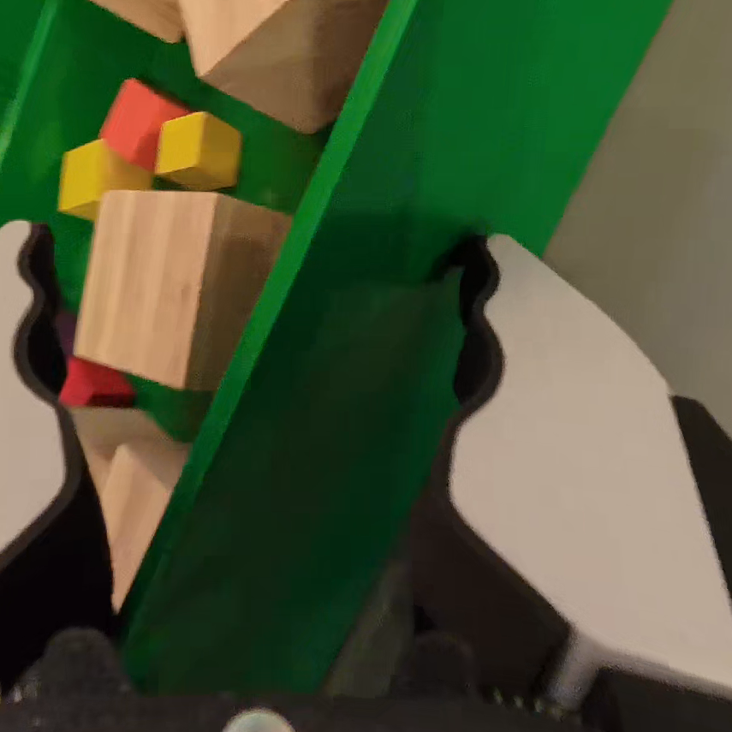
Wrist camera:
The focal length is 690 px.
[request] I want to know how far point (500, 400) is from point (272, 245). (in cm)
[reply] The direct distance between point (500, 400) and point (272, 245) works out to 10.6 cm.
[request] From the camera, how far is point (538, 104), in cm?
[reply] In this image, the depth of point (538, 104) is roughly 13.1 cm.
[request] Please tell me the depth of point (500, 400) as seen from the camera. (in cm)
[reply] Along the camera's viewing axis, point (500, 400) is 9.0 cm out.
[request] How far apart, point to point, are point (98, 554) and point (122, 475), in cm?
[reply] The real-world distance between point (98, 554) and point (122, 475) is approximately 12.2 cm.
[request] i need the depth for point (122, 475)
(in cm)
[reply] Looking through the camera, point (122, 475) is about 19.3 cm away.
